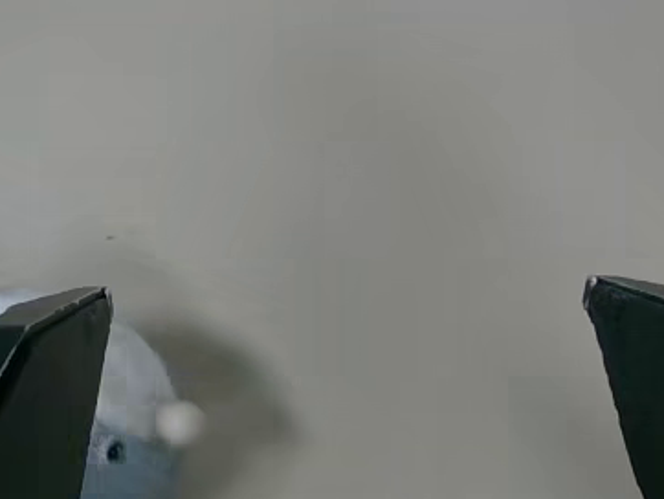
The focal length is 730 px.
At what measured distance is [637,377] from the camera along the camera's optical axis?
0.10 metres

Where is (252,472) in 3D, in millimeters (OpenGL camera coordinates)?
(-25, -68, -222)

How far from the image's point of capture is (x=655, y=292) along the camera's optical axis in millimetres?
94

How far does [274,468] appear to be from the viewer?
0.22 m

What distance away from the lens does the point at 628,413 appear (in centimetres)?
9.7

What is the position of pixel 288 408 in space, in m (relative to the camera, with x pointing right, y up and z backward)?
(-0.014, -0.051, -0.233)

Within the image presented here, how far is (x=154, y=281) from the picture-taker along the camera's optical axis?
0.27m

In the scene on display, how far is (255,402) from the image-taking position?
0.23 metres

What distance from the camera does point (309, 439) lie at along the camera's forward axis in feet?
0.74

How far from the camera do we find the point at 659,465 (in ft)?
0.29

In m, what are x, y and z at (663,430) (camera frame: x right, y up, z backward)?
(0.039, -0.021, -0.089)

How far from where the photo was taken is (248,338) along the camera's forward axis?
0.822 feet
